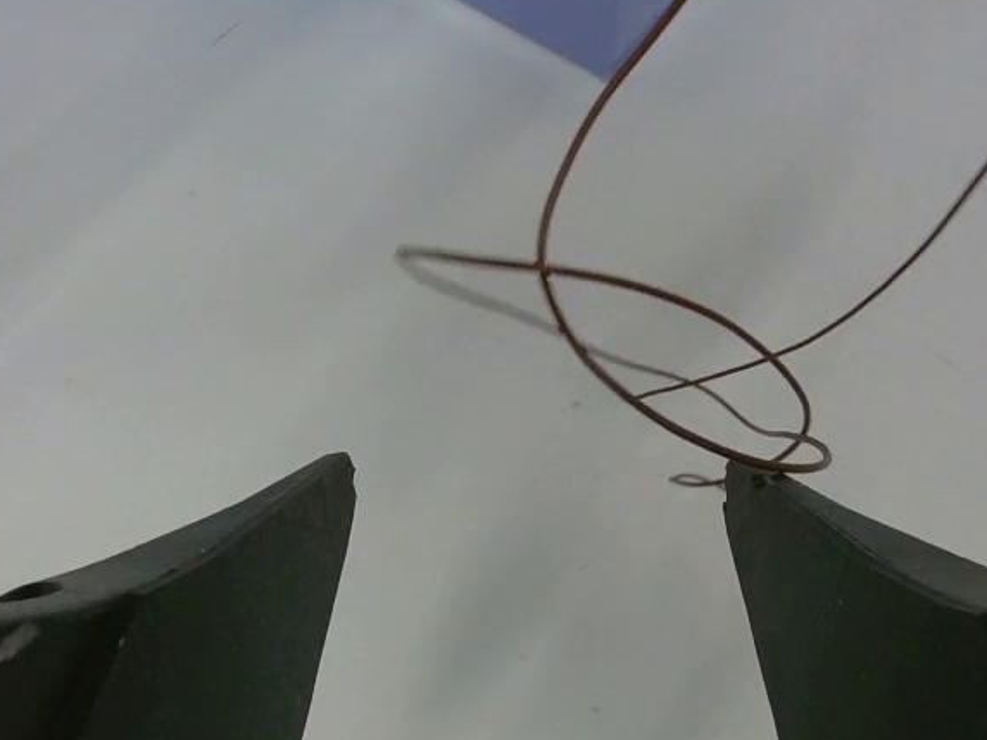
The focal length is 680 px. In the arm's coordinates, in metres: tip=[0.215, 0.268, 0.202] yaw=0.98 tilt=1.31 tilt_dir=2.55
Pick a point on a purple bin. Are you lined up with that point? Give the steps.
Purple bin: at (589, 19)
Spot straight below the gripper: (539, 590)
Error right in the picture ≈ 0.031 m
Error up in the picture ≈ 0.316 m
Picture right, in the arm's axes = (cos(yaw), sin(yaw)) = (cos(0.98), sin(0.98)) = (0.557, 0.830)
Picture up, in the arm's axes = (-sin(yaw), cos(yaw)) = (-0.830, 0.557)
Move = error right * picture right + error up * picture up = 0.031 * (0.557, 0.830) + 0.316 * (-0.830, 0.557) = (-0.245, 0.202) m
Goal = tip + move = (0.215, 0.268) + (-0.245, 0.202) = (-0.030, 0.470) m
Distance to move = sqrt((-0.245)^2 + 0.202^2) = 0.318 m
Lined up (within 0.02 m)? 0.318 >= 0.02, so no
